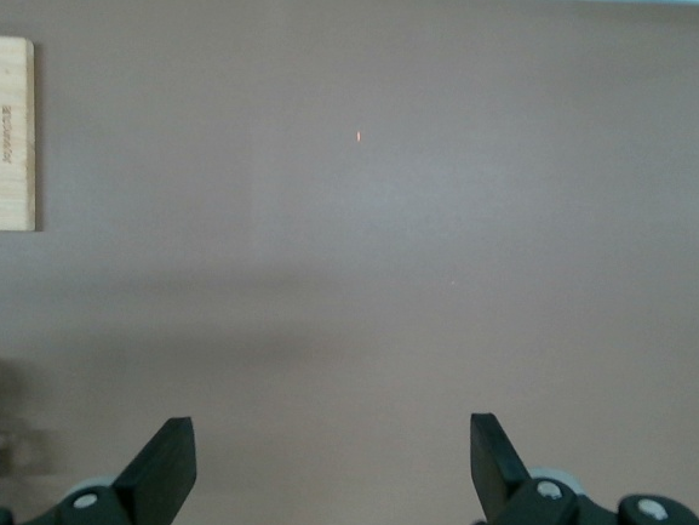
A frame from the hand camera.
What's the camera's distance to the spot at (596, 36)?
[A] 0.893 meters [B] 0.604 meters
[B]
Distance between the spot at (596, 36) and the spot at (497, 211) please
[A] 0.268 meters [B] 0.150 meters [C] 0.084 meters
[A]
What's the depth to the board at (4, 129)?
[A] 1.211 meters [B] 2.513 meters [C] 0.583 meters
[C]
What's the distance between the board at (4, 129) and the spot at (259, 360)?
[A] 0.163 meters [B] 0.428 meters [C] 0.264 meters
[B]
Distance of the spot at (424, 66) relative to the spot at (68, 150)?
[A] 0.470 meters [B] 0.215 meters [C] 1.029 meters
[A]
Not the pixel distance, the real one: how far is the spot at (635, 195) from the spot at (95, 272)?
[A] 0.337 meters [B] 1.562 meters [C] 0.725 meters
[C]
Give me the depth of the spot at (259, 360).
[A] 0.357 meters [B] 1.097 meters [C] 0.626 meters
[C]
